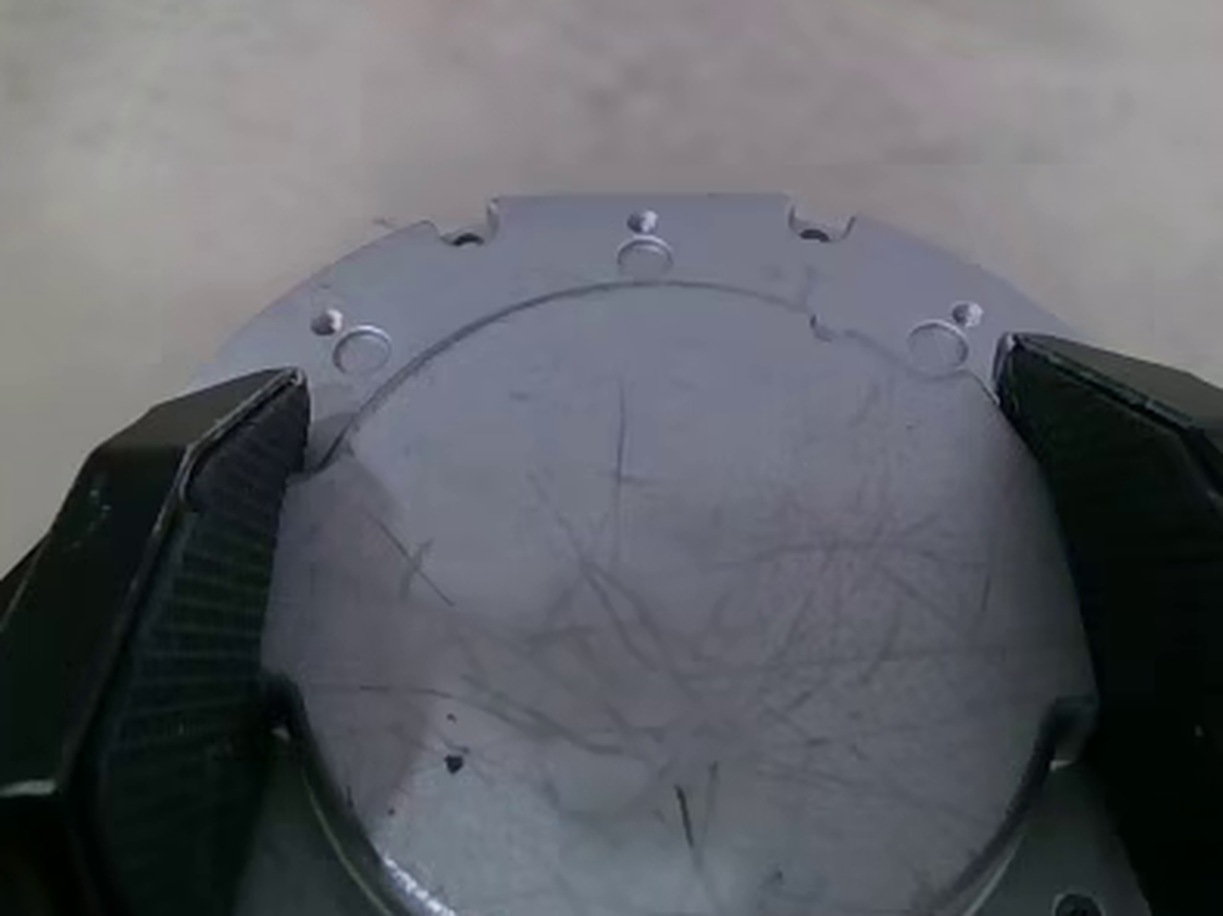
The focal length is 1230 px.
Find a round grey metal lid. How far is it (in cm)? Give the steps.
Pixel: (678, 638)
Opposite edges: (264, 650), (1060, 562)
Apparent size = √((1060 − 264)² + (650 − 562)²) = 801 px
Physical size ≈ 5.9 cm
Depth = focal length × physical size / apparent size = 1230 × 5.9 / 801 = 9.1 cm
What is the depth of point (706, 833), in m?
0.079
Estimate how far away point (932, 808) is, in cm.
7.9
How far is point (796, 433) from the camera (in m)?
0.099
